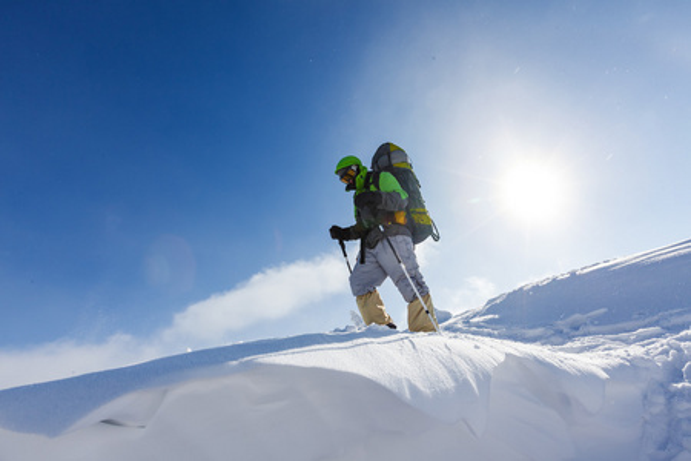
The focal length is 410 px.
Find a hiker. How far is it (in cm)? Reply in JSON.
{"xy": [376, 248], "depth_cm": 350.7}
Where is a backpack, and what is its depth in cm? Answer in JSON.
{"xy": [410, 186], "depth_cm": 379.6}
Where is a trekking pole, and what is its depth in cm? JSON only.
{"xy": [412, 285], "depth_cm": 326.2}
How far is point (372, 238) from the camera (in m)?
3.501
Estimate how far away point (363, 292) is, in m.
3.577
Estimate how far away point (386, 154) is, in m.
3.981
